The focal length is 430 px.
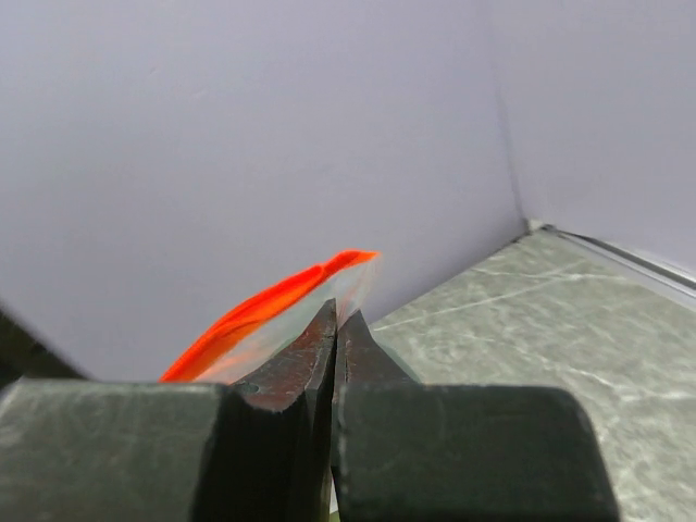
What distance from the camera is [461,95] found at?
664 mm

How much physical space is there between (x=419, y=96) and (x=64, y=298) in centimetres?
56.3

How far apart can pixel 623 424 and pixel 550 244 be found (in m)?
0.34

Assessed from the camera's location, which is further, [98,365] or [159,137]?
[98,365]

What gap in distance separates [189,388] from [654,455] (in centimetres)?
52.0

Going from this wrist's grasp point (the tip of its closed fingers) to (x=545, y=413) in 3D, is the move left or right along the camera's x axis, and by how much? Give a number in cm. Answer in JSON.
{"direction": "right", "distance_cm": 2.0}

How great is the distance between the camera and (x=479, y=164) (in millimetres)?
728

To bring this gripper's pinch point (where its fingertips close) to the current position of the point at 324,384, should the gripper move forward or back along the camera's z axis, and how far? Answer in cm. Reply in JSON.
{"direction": "back", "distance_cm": 7.1}

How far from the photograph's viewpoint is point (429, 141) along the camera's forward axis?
0.67 metres

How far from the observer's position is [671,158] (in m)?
0.50

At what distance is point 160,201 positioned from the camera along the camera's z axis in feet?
1.80

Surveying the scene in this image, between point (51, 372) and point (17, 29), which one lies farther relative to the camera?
point (17, 29)

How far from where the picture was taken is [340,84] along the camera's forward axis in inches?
23.00

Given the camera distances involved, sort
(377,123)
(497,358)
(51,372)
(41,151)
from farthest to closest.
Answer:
1. (377,123)
2. (497,358)
3. (41,151)
4. (51,372)

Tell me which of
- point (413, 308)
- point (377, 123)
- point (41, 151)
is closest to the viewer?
point (41, 151)

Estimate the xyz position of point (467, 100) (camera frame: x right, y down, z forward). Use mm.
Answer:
(175, -250, 672)

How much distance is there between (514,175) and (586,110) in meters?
0.21

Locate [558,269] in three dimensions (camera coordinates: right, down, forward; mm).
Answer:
(316, 16, 667)

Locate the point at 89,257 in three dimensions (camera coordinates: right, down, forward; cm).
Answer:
(-33.9, -0.2, 54.0)

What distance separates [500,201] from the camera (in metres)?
0.78

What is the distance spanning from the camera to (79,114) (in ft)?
1.56

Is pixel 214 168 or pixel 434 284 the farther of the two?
pixel 434 284

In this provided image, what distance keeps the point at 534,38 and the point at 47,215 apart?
66.4cm

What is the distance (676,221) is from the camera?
1.779 feet

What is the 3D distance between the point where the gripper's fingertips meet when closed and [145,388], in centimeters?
11.6

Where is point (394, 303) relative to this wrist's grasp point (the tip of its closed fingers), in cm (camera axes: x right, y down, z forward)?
(7.3, 6.2, 61.8)

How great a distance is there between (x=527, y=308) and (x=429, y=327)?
148mm
